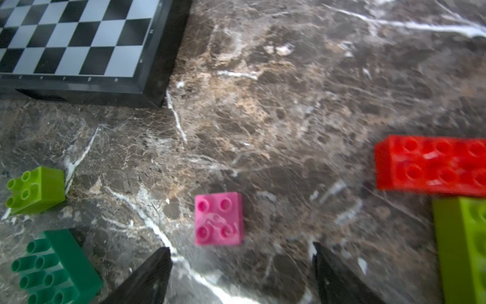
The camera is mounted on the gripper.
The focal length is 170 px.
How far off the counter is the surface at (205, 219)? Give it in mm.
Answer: About 20 mm.
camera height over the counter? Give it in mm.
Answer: About 139 mm.
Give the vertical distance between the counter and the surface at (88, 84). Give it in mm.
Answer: About 29 mm.
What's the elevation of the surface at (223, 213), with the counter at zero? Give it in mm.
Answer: About 19 mm.
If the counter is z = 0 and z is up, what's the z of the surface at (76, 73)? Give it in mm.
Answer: About 29 mm.
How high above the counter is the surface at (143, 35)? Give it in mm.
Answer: About 29 mm.
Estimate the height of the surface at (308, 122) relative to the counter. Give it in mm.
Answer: About 0 mm.
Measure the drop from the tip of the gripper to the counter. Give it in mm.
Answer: About 36 mm.
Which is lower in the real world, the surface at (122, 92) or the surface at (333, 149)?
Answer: The surface at (333, 149).
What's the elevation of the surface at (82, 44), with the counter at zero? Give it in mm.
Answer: About 29 mm.
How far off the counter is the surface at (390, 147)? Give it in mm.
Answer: About 17 mm.
